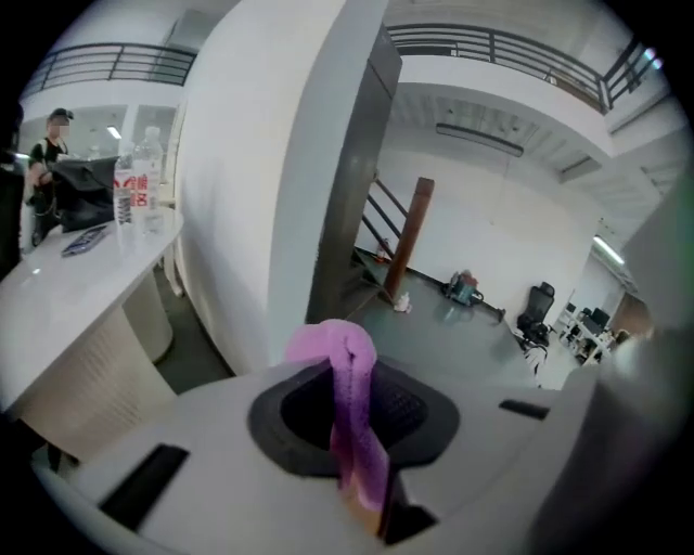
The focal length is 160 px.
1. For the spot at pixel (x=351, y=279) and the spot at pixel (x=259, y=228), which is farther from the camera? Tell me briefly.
It's the spot at pixel (x=351, y=279).
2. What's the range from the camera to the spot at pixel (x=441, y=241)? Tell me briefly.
Approximately 2.04 m.
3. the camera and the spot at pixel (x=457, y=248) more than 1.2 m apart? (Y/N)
Y
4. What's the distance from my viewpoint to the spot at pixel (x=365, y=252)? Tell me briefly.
2.62 m from the camera.
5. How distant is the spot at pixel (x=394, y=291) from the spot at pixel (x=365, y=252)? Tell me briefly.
Estimated: 1.20 m.
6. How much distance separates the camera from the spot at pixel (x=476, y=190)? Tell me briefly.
I'd say 1.66 m.
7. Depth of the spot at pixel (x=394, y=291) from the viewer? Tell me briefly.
Estimated at 1.55 m.
